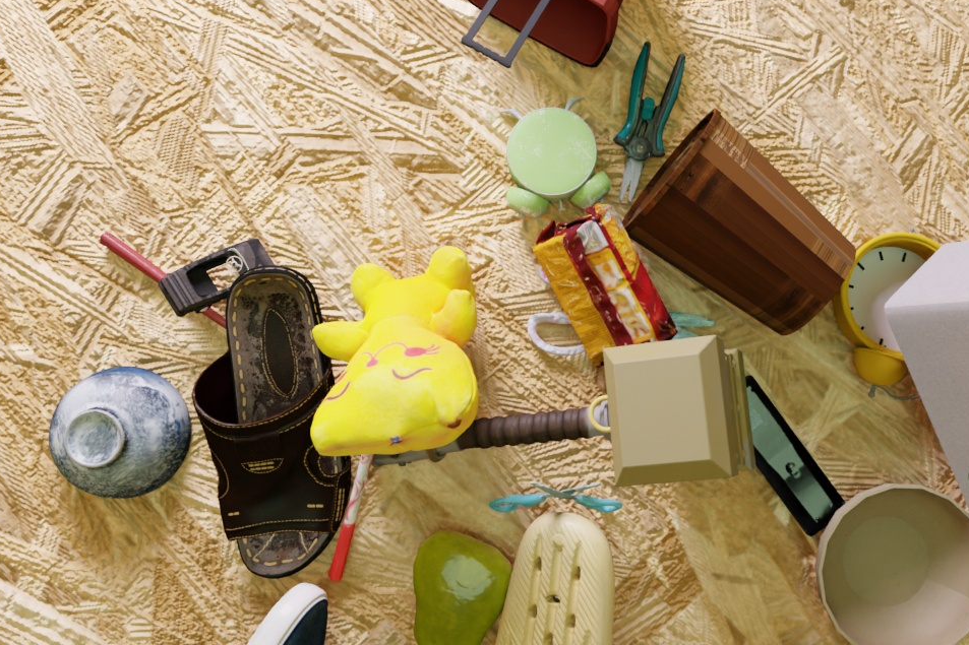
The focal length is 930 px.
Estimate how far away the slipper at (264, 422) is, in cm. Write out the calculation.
Edge pixels: (240, 276), (299, 571)
Real size across the line of sight ≈ 25.1 cm
Apparent size = sqrt((299 - 240)^2 + (571 - 276)^2) = 301 px
Depth = focal length * real size / apparent size = 930 * 25.1 / 301 = 77.6 cm
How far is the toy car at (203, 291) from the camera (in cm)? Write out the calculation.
Edge pixels: (167, 300), (267, 252)
Real size across the line of sight ≈ 9.4 cm
Apparent size = sqrt((267 - 167)^2 + (300 - 252)^2) = 111 px
Depth = focal length * real size / apparent size = 930 * 9.4 / 111 = 78.8 cm
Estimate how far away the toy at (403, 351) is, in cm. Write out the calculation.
Edge pixels: (442, 246), (440, 446)
Real size across the line of sight ≈ 16.1 cm
Apparent size = sqrt((442 - 440)^2 + (446 - 246)^2) = 200 px
Depth = focal length * real size / apparent size = 930 * 16.1 / 200 = 74.9 cm
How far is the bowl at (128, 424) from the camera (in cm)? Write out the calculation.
Edge pixels: (49, 432), (191, 432)
Real size across the line of sight ≈ 12.0 cm
Apparent size = 191 - 49 = 142 px
Depth = focal length * real size / apparent size = 930 * 12.0 / 142 = 78.6 cm
